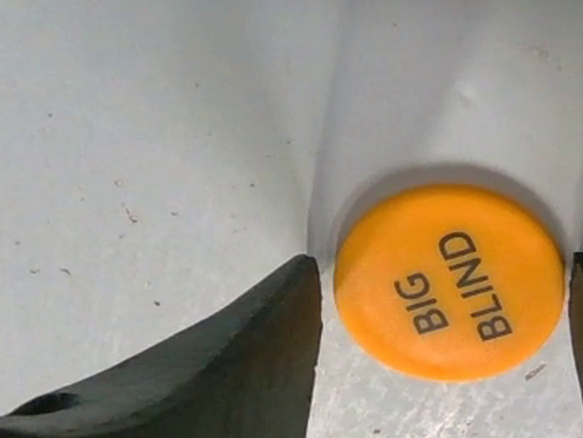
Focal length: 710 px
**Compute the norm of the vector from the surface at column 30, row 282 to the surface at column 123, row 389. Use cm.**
9.7 centimeters.

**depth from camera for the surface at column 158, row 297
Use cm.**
16.9 centimeters.

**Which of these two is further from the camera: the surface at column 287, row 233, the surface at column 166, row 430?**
The surface at column 287, row 233.

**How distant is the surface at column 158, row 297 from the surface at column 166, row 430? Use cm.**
9.9 centimeters.

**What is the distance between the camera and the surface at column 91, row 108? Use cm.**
14.8 centimeters.

